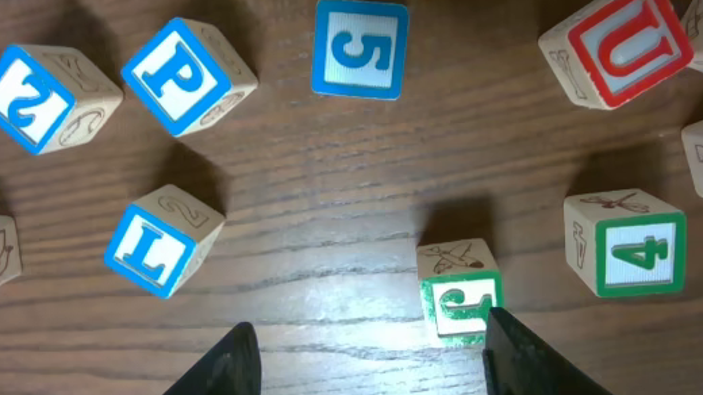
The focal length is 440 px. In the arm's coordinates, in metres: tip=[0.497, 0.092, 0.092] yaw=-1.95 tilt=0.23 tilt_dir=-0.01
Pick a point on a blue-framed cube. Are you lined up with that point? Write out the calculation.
Blue-framed cube: at (361, 29)
Spot straight below the gripper: (379, 224)
Gap right in the image ≈ -0.005 m
Gap up in the image ≈ 0.075 m
Image right, in the arm's axes = (cos(yaw), sin(yaw)) = (cos(-1.95), sin(-1.95)) = (-0.370, -0.929)
Image up, in the arm's axes = (-sin(yaw), cos(yaw)) = (0.929, -0.370)
Move = gap right * image right + gap up * image up = -0.005 * (-0.370, -0.929) + 0.075 * (0.929, -0.370) = (0.072, -0.023) m
Goal = tip + move = (0.497, 0.092) + (0.072, -0.023) = (0.569, 0.069) m
Length of the move = sqrt(0.072^2 + (-0.023)^2) = 0.076 m
Lined up (within 0.02 m)? 0.076 >= 0.02, so no
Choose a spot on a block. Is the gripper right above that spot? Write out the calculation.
Block: at (617, 46)
Spot straight below the gripper: (379, 224)
Gap right in the image ≈ 0.075 m
Gap up in the image ≈ 0.071 m
Image right, in the arm's axes = (cos(yaw), sin(yaw)) = (cos(-1.95), sin(-1.95)) = (-0.370, -0.929)
Image up, in the arm's axes = (-sin(yaw), cos(yaw)) = (0.929, -0.370)
Move = gap right * image right + gap up * image up = 0.075 * (-0.370, -0.929) + 0.071 * (0.929, -0.370) = (0.038, -0.096) m
Goal = tip + move = (0.497, 0.092) + (0.038, -0.096) = (0.535, -0.004) m
Length of the move = sqrt(0.038^2 + (-0.096)^2) = 0.103 m
Lined up (within 0.02 m)? 0.103 >= 0.02, so no
